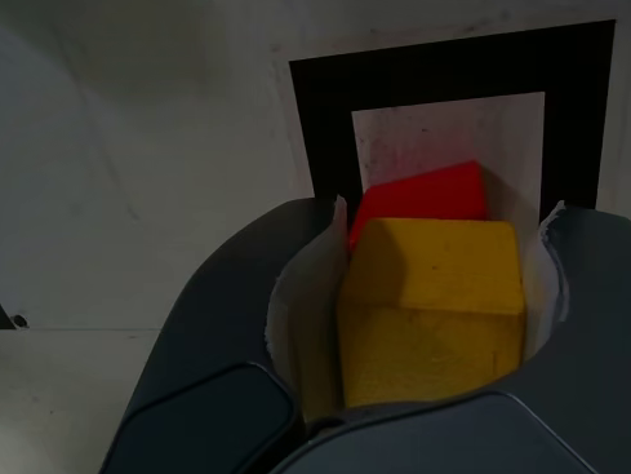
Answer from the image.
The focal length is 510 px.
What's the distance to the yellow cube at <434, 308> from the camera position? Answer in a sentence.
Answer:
The picture puts the yellow cube at <434, 308> at a depth of 10.7 centimeters.
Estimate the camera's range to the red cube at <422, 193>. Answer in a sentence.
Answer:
The red cube at <422, 193> is at a depth of 16.4 centimeters.
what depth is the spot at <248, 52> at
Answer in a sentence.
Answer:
The estimated depth of the spot at <248, 52> from the camera is 16.7 centimeters.
